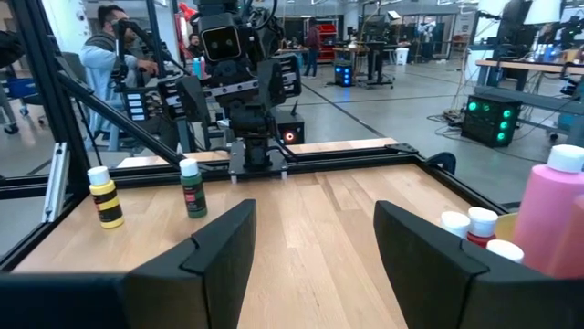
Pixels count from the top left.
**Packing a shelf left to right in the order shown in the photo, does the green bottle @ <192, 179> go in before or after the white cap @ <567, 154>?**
before

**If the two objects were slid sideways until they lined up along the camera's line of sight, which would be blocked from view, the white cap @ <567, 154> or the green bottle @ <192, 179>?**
the green bottle

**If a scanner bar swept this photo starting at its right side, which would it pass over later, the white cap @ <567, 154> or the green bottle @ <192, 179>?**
the green bottle

